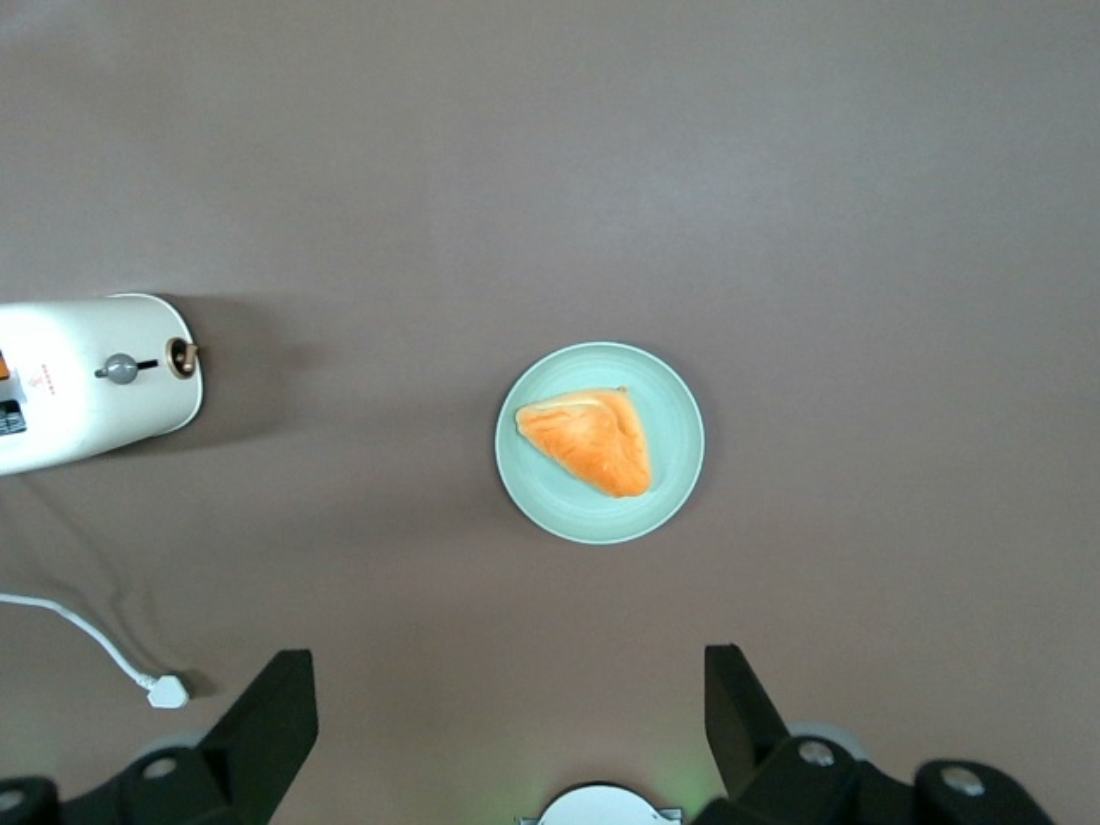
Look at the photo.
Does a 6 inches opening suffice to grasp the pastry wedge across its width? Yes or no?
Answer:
yes
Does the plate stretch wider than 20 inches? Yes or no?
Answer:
no
